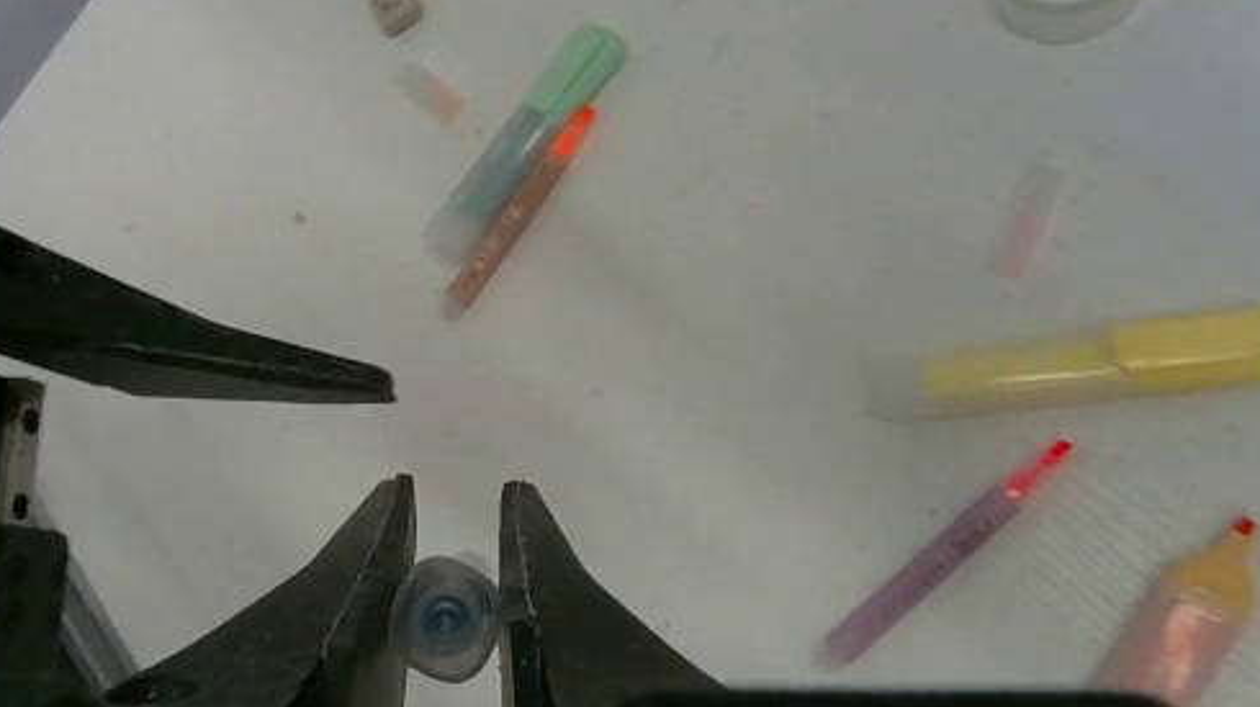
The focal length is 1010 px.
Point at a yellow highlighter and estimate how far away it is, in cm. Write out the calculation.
Location: (1230, 348)
Endpoints: (1076, 336), (1083, 400)
Size in the image = sqrt((1083 - 1076)^2 + (400 - 336)^2) = 64 px
Actual size: about 2.0 cm
Distance from the camera = focal length * actual size / size in the image = 1010 * 2.0 / 64 = 31.6 cm
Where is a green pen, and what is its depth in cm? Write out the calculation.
Location: (590, 57)
Endpoints: (432, 253), (610, 33)
Size in the image = sqrt((610 - 432)^2 + (253 - 33)^2) = 283 px
Actual size: about 12.1 cm
Distance from the camera = focal length * actual size / size in the image = 1010 * 12.1 / 283 = 43.2 cm
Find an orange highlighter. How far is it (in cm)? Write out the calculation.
Location: (533, 194)
Endpoints: (446, 314), (592, 109)
Size in the image = sqrt((592 - 446)^2 + (314 - 109)^2) = 252 px
Actual size: about 10.8 cm
Distance from the camera = focal length * actual size / size in the image = 1010 * 10.8 / 252 = 43.3 cm
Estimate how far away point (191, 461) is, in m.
0.49
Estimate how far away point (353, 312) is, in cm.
46.8
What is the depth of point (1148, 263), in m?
0.33
